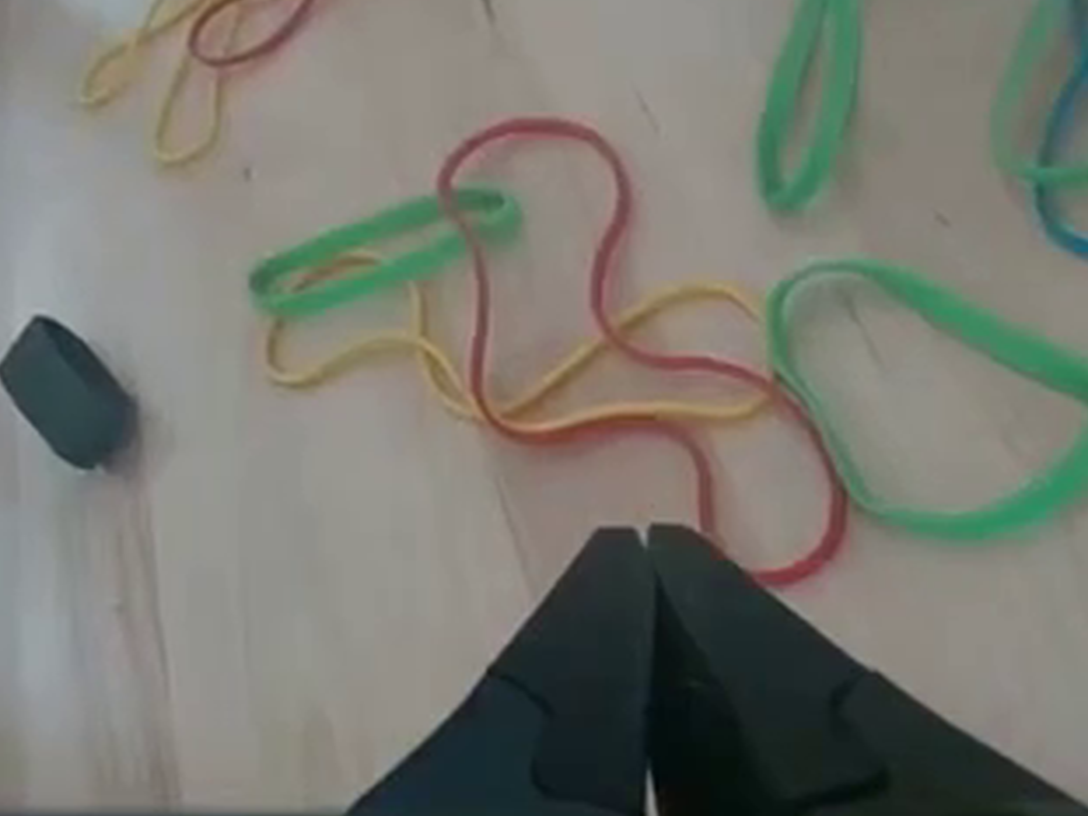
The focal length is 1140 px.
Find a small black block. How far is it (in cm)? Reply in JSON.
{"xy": [57, 376], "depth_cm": 31.5}
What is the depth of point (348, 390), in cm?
28.1
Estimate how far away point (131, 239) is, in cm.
35.6
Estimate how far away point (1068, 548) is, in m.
0.18
